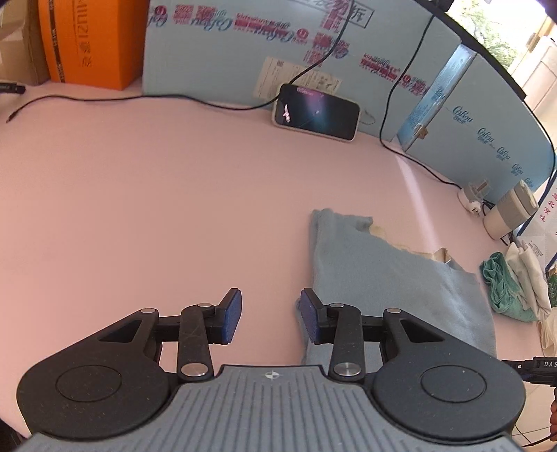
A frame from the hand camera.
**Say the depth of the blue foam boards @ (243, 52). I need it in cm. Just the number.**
30.5

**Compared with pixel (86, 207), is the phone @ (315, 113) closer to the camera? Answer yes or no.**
No.

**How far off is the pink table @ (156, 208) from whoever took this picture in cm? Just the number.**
24.4

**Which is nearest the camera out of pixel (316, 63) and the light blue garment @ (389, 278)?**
light blue garment @ (389, 278)

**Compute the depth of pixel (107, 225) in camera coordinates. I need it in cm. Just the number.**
21.7

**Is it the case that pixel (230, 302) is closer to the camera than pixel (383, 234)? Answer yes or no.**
Yes.

